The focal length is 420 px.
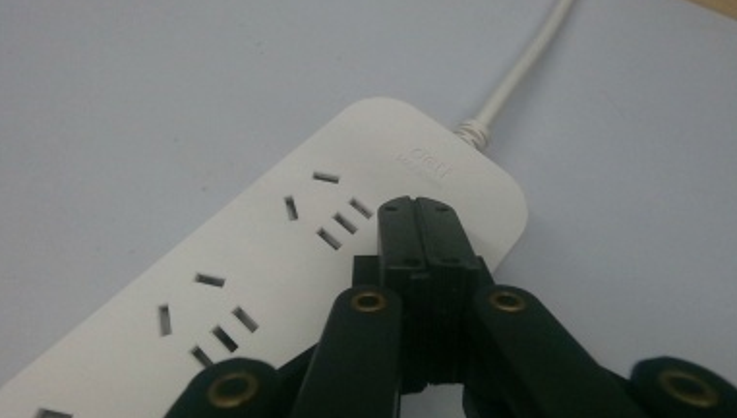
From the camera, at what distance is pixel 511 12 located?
20.0 centimetres

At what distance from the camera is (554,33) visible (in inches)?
7.57

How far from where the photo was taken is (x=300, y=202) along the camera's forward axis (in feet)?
0.377

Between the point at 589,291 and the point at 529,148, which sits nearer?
the point at 589,291

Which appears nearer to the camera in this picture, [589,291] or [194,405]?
[194,405]

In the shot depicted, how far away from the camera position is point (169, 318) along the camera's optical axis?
9.9 centimetres

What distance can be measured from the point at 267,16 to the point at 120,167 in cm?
9.4

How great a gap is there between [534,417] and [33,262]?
15.4 cm

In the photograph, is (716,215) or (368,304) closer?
(368,304)

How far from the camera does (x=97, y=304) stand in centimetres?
13.0

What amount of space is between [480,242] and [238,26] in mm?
148

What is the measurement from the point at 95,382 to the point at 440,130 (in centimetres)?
11.0

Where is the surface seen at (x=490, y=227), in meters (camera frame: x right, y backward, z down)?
(0.033, -0.115, 0.005)

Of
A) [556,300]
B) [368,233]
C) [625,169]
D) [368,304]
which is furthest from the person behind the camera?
[625,169]

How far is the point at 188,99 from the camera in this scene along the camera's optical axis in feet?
0.552

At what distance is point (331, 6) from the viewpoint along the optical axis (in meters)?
0.197

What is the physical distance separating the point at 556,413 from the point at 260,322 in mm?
69

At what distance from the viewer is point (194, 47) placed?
0.181 m

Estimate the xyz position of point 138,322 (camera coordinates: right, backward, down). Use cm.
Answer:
(-5.4, -9.8, 2.7)

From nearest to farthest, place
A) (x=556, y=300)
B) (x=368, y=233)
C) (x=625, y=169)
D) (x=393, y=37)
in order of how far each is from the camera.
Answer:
(x=368, y=233) < (x=556, y=300) < (x=625, y=169) < (x=393, y=37)

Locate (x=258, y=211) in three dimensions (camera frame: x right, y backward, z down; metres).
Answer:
(-0.030, -0.113, 0.001)

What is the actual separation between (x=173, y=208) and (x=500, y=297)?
118 millimetres

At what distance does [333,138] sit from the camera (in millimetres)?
125
